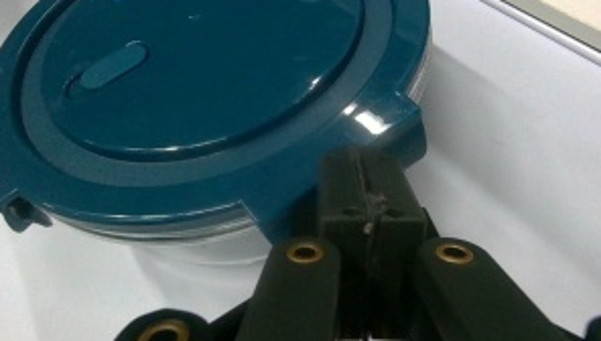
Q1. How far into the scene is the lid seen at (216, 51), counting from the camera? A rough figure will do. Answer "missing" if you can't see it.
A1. 12 centimetres

